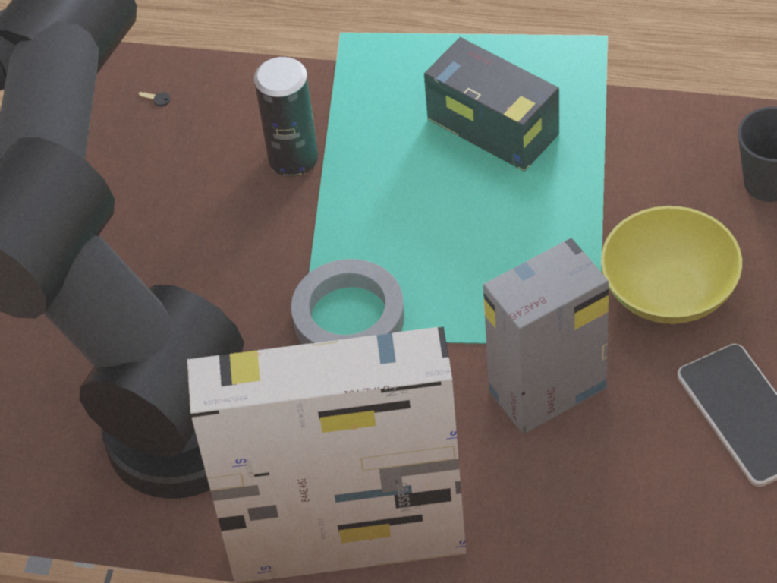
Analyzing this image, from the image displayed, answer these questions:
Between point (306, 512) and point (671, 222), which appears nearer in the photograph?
point (306, 512)

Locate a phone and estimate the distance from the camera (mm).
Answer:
(737, 408), 2017 mm

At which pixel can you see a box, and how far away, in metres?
(546, 335), 1.921 metres

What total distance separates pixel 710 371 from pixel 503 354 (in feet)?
0.72

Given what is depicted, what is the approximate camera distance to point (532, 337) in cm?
191.0

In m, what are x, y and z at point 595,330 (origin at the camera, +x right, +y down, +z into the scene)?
(0.190, 0.036, 1.962)

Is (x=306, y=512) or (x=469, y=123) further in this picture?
(x=469, y=123)

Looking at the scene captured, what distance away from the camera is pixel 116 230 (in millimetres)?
2210

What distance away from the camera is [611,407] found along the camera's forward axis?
203.8 cm

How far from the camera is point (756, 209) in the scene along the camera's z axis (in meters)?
2.17

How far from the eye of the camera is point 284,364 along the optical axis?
1746 mm

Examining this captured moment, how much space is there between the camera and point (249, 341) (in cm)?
211.3

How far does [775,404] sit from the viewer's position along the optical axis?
201.7 cm

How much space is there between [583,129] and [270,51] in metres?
1.03

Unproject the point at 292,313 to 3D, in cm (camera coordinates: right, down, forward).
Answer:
(-9.4, 2.2, 209.8)

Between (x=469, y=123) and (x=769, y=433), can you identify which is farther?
(x=469, y=123)

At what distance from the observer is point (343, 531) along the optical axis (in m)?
1.90

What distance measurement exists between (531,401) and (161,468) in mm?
351

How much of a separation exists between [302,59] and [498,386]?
50.5 centimetres
